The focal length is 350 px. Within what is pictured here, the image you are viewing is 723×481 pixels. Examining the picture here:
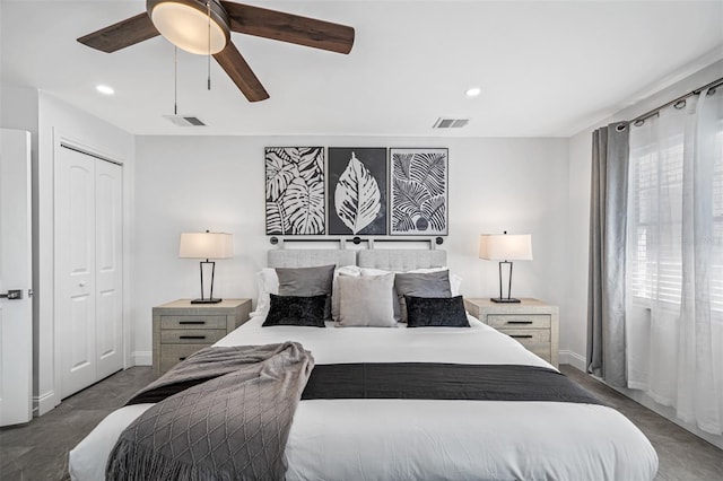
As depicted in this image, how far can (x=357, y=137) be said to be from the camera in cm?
381

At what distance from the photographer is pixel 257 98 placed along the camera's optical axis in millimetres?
2150

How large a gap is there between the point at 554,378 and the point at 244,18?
7.20ft

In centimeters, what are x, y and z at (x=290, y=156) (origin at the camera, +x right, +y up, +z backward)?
(-77, 92, -378)

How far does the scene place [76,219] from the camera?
310 centimetres

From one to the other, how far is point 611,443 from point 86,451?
78.0 inches

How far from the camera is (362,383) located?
1.65 metres

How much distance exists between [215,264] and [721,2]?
4261 mm

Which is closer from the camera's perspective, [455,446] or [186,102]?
[455,446]

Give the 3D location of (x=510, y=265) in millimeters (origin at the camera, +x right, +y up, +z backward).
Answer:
(1633, -279, -3801)

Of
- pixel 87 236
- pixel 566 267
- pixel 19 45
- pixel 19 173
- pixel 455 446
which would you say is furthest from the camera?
pixel 566 267

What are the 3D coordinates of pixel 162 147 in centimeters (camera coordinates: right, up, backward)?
(-220, 103, -382)

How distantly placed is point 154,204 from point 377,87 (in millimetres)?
2801

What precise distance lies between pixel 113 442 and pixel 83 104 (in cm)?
298

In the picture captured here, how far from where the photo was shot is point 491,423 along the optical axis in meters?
1.33

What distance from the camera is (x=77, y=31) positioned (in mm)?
1948

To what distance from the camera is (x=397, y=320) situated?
9.80ft

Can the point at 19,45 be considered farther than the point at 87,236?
No

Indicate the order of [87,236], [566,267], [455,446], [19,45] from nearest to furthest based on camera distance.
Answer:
[455,446]
[19,45]
[87,236]
[566,267]

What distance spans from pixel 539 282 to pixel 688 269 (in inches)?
62.7

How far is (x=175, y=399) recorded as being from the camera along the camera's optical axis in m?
1.44

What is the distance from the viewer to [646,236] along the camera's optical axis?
2.76 m
